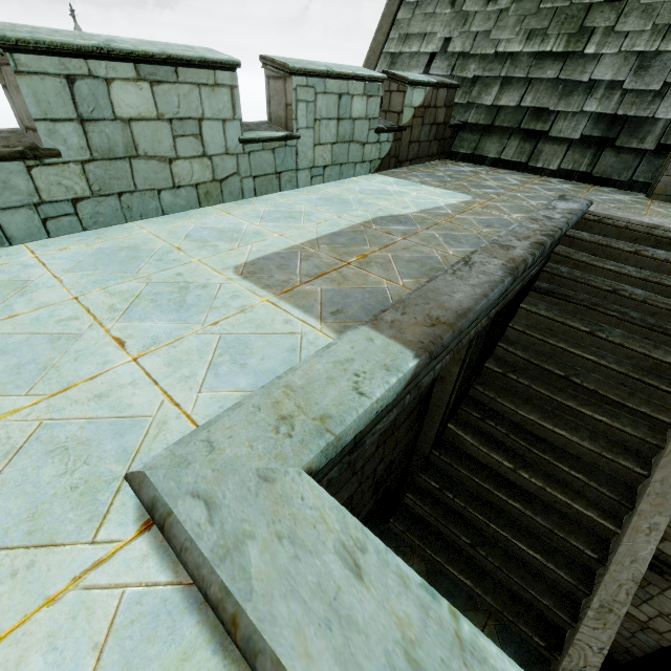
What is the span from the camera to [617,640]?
8.89 metres

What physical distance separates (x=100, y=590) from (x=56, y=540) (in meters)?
0.30

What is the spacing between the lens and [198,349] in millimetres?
2240

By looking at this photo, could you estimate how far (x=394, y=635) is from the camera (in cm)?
105

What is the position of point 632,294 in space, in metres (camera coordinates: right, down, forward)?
(4.39, -0.61, 4.96)

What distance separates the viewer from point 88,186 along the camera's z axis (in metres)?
3.62

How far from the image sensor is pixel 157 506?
133cm

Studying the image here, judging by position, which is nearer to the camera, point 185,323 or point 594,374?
point 185,323

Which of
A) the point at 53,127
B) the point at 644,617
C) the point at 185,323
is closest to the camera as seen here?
the point at 185,323

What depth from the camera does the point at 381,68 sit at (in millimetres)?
10508

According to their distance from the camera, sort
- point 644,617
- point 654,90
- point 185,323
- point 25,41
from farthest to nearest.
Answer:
1. point 644,617
2. point 654,90
3. point 25,41
4. point 185,323

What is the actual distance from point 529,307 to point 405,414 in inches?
118

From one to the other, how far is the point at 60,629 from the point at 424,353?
203 cm

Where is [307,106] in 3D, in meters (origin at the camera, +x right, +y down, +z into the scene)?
(-0.44, -3.59, 5.25)

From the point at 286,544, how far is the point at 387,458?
3.18 meters

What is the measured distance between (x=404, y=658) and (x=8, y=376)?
95.6 inches

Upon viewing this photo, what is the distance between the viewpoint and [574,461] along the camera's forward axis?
446cm

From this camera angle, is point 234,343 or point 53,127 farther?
point 53,127

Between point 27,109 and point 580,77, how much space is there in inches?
406

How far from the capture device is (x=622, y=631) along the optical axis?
8656 millimetres

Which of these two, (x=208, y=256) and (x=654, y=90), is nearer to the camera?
(x=208, y=256)

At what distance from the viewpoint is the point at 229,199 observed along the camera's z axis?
16.1ft

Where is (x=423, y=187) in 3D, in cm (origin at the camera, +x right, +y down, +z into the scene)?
(166, -282, 637)
